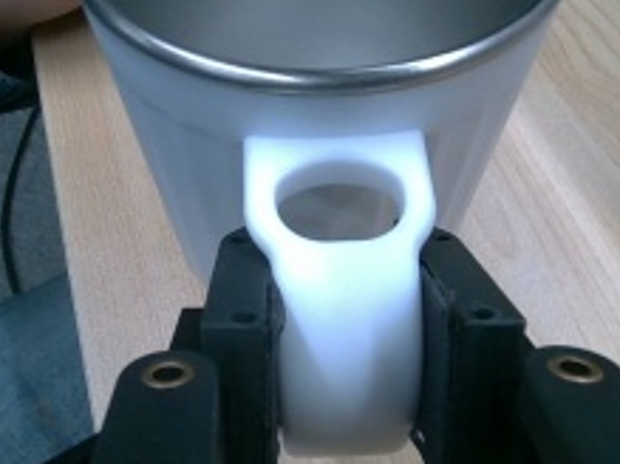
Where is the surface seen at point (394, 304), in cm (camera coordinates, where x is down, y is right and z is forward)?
(0.9, 1.0, 7.8)

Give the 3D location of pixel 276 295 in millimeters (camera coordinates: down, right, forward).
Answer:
(8, -4, 78)

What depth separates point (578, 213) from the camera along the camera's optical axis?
191 millimetres

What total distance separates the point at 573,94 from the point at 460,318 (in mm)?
173

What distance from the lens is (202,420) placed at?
60 mm

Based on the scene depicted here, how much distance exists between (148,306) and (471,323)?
0.412 feet

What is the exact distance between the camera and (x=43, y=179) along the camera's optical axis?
1048 mm

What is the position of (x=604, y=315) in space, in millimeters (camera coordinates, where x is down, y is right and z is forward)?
(23, 81, 173)

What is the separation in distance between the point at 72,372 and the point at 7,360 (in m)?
0.036

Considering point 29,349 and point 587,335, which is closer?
point 587,335

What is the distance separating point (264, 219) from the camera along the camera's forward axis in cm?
8.0

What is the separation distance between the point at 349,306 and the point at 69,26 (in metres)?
0.211

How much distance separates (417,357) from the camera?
7.9cm

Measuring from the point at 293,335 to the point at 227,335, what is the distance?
0.035 feet

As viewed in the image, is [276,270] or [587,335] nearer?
[276,270]

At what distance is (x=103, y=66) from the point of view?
0.746 feet

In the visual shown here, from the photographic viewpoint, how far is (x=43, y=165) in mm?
1062

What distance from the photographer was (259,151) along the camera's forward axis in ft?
0.280

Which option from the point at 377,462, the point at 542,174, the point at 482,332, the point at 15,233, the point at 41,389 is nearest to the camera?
the point at 482,332

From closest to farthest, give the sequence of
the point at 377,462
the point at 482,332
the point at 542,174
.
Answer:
the point at 482,332 < the point at 377,462 < the point at 542,174

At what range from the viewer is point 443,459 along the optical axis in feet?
0.250

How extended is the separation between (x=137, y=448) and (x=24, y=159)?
113.4cm

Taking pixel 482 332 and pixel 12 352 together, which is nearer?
pixel 482 332
